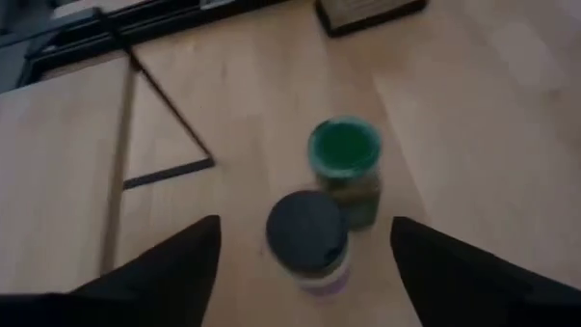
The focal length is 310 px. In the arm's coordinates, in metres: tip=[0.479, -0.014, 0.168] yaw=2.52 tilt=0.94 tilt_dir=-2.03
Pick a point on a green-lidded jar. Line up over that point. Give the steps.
Green-lidded jar: pixel (345, 144)
Where the gripper would land: (338, 311)
Offset right in the picture ≈ 0.019 m
Offset up in the picture ≈ 0.076 m
Picture right, in the arm's axes = (cos(yaw), sin(yaw)) = (cos(2.52), sin(2.52)) = (-0.813, 0.582)
Picture up, in the arm's axes = (-sin(yaw), cos(yaw)) = (-0.582, -0.813)
Move = offset right × picture right + offset up × picture up = 0.019 × (-0.813, 0.582) + 0.076 × (-0.582, -0.813) = (-0.060, -0.051) m
New position = tip + move = (0.479, -0.014) + (-0.060, -0.051) = (0.419, -0.065) m
Distance to move = √((-0.060)² + (-0.051)²) = 0.079 m
Lined up before the move (within 0.02 m)? 0.079 ≥ 0.02, so no
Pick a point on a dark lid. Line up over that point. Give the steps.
Dark lid: pixel (306, 226)
Where the gripper would land: (338, 311)
Offset right in the picture ≈ -0.007 m
Offset up in the picture ≈ 0.026 m
Picture right, in the arm's axes = (cos(yaw), sin(yaw)) = (cos(2.52), sin(2.52)) = (-0.813, 0.582)
Picture up, in the arm's axes = (-sin(yaw), cos(yaw)) = (-0.582, -0.813)
Move = offset right × picture right + offset up × picture up = -0.007 × (-0.813, 0.582) + 0.026 × (-0.582, -0.813) = (-0.009, -0.025) m
New position = tip + move = (0.479, -0.014) + (-0.009, -0.025) = (0.470, -0.039) m
Distance to move = √((-0.009)² + (-0.025)²) = 0.027 m
Lined up before the move (within 0.02 m)? 0.027 ≥ 0.02, so no
